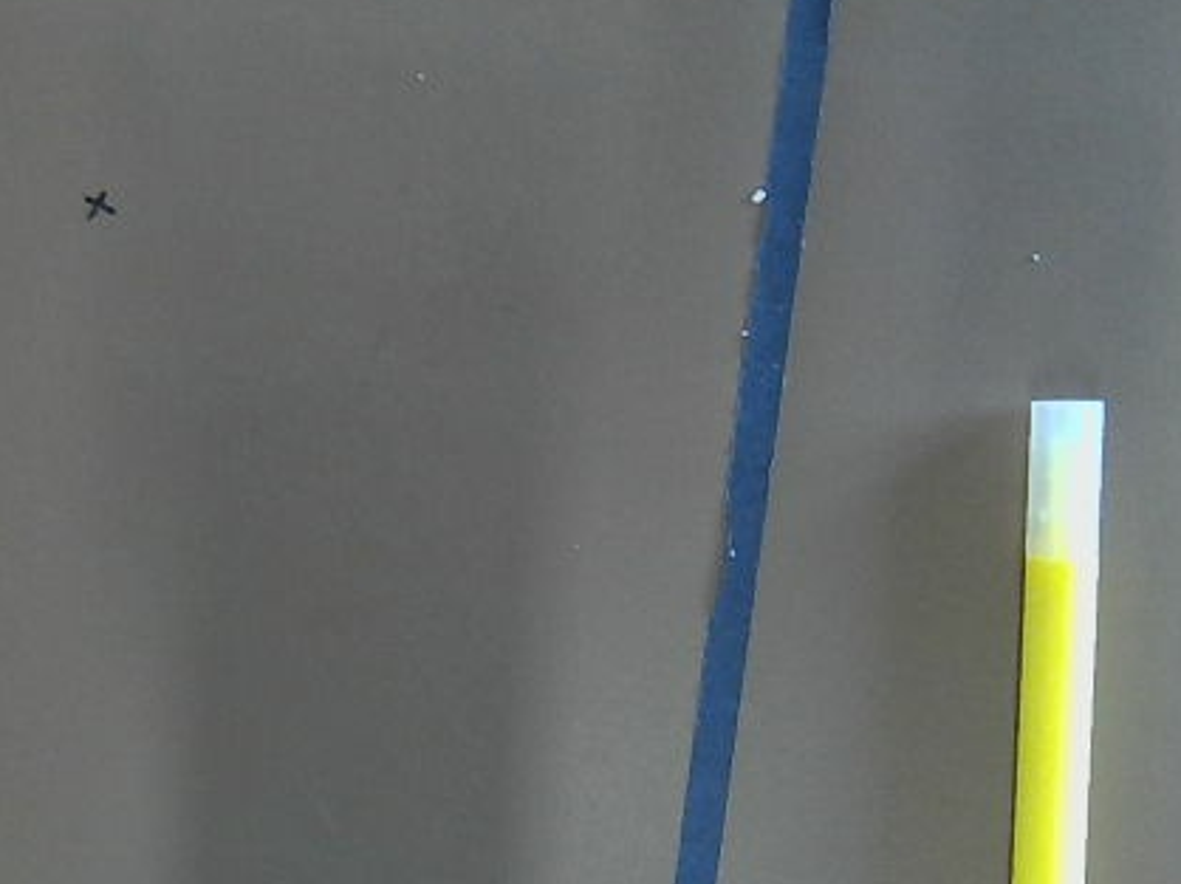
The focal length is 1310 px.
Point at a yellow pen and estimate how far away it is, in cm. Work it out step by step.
Position in the image: (1063, 425)
Edges: (1022, 685), (1093, 688)
Size in pixels = sqrt((1093 - 1022)^2 + (688 - 685)^2) = 71 px
True size ≈ 1.5 cm
Depth = focal length * true size / size in pixels = 1310 * 1.5 / 71 = 27.7 cm
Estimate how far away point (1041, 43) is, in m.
0.289
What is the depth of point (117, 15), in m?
0.312
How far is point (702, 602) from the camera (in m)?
0.311
